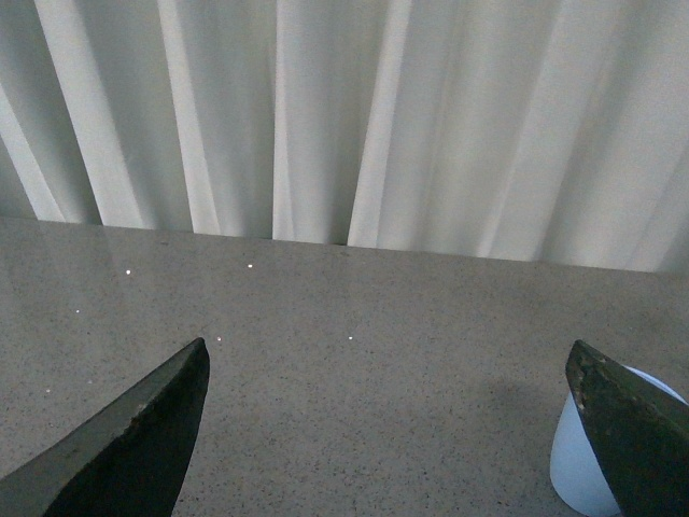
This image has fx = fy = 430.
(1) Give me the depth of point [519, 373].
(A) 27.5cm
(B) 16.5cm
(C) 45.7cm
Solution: (C) 45.7cm
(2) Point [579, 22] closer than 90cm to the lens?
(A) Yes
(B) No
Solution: (A) Yes
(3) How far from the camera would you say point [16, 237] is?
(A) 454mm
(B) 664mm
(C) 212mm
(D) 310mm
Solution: (B) 664mm
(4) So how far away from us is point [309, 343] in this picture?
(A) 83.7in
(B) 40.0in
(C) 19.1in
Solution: (C) 19.1in
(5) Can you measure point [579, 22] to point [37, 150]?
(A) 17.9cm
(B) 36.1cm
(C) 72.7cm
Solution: (C) 72.7cm
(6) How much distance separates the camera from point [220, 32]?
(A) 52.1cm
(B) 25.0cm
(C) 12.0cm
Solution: (A) 52.1cm
